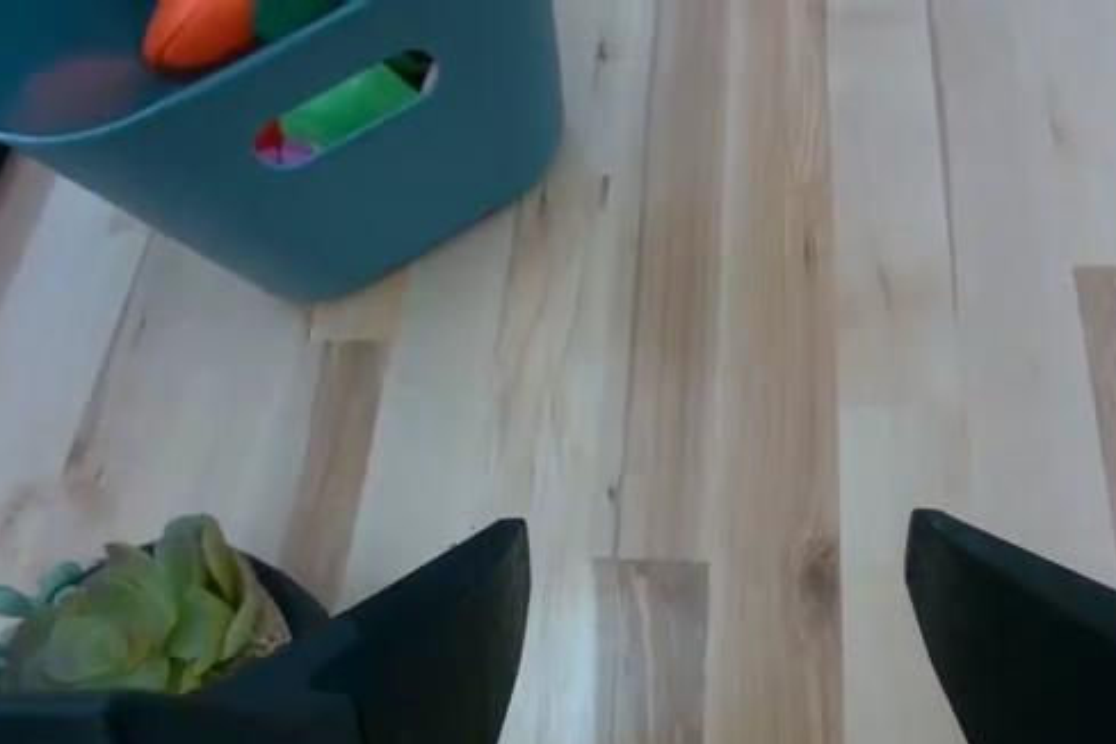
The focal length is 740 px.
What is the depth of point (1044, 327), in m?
0.268
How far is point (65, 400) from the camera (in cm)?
31.1
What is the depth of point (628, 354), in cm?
28.5
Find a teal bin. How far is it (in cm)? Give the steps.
Location: (311, 227)
Endpoints: (17, 149), (555, 149)
Size in the image = 555 − 17 = 538 px
True size ≈ 17.4 cm
Distance from the camera = focal length × true size ÷ size in the image = 740 × 17.4 ÷ 538 = 23.9 cm
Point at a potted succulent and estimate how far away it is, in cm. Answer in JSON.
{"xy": [154, 619], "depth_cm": 18.6}
